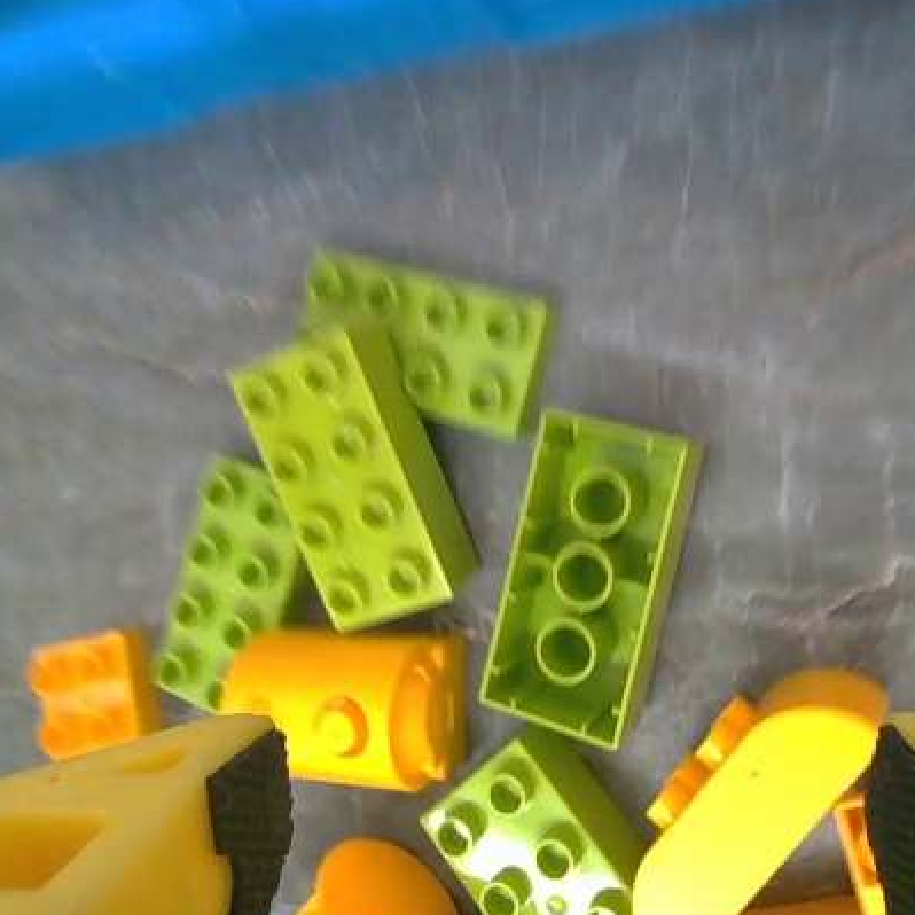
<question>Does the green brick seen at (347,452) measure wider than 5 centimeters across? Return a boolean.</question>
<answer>False</answer>
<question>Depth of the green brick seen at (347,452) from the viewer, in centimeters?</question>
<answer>About 19.7 centimeters.</answer>
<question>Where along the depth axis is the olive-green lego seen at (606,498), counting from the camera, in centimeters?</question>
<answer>About 18.8 centimeters.</answer>
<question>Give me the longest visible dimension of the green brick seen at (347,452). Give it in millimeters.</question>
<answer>About 64 millimeters.</answer>
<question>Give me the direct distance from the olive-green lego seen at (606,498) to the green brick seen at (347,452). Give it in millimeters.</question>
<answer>About 58 millimeters.</answer>
